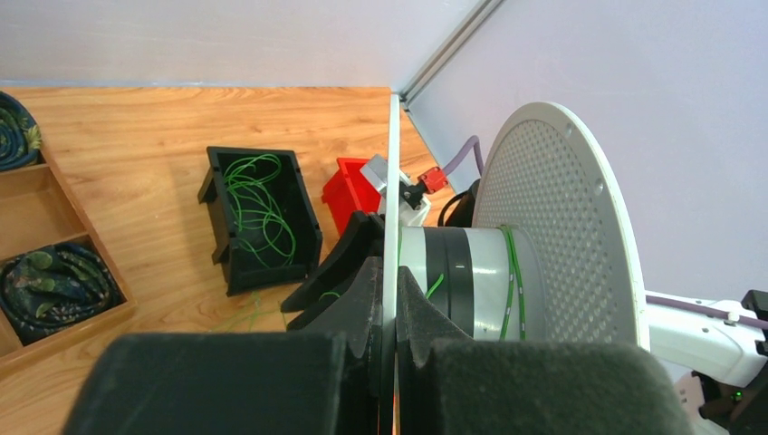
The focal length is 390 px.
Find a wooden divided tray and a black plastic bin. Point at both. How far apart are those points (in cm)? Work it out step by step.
Wooden divided tray: pixel (43, 219), depth: about 41.1 cm
Black plastic bin: pixel (249, 275), depth: about 47.2 cm
Difference across the image: about 20.9 cm
Depth difference = 47.2 - 41.1 = 6.1 cm
Total distance = sqrt(difference across the image^2 + depth difference^2) = sqrt(20.9^2 + 6.1^2) = 21.8 cm
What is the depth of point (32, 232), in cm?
40.0
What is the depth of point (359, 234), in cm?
36.1
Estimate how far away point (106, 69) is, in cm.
50.7
